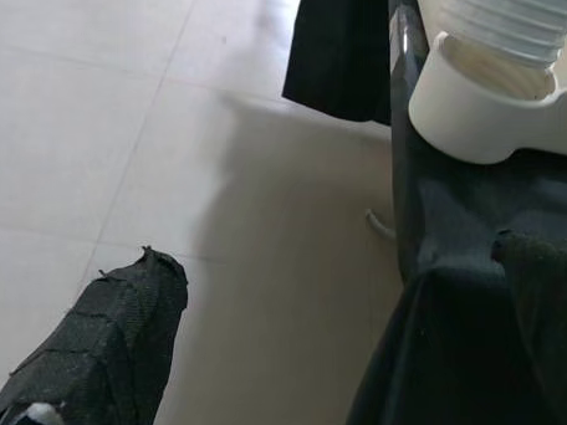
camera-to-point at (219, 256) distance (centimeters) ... 94.3
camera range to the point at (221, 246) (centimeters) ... 95.8
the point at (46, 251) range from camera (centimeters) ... 89.0
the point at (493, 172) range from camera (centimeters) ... 22.0
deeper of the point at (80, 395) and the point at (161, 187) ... point at (161, 187)
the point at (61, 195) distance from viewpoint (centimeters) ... 95.9
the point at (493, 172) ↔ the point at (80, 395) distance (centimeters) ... 20.0
